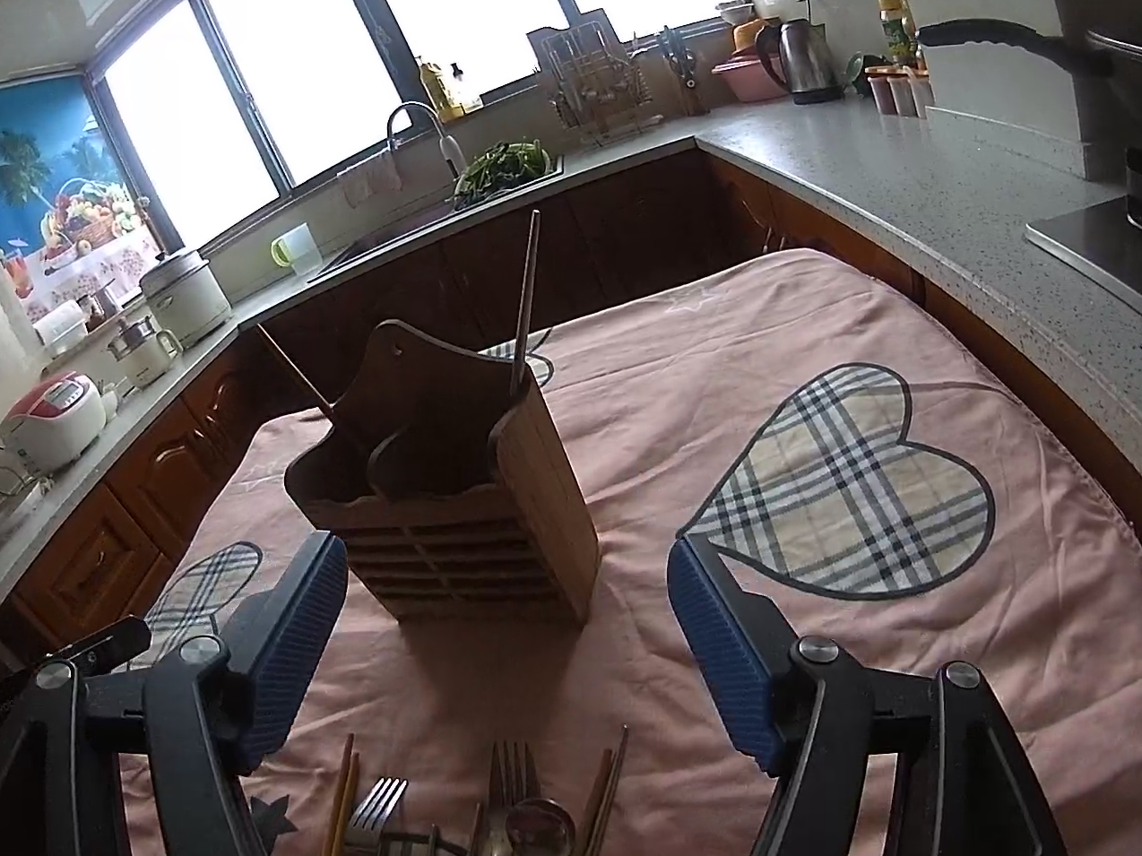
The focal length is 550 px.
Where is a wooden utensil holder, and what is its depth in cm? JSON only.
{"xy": [434, 423], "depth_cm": 31.2}
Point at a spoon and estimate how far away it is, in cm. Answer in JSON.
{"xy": [538, 824], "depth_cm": 18.9}
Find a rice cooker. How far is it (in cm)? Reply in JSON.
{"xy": [189, 306], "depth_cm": 162.0}
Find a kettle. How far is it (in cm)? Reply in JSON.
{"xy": [807, 59], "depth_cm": 103.9}
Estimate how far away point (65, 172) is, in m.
1.641
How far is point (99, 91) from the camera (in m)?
1.808
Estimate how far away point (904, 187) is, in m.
0.485
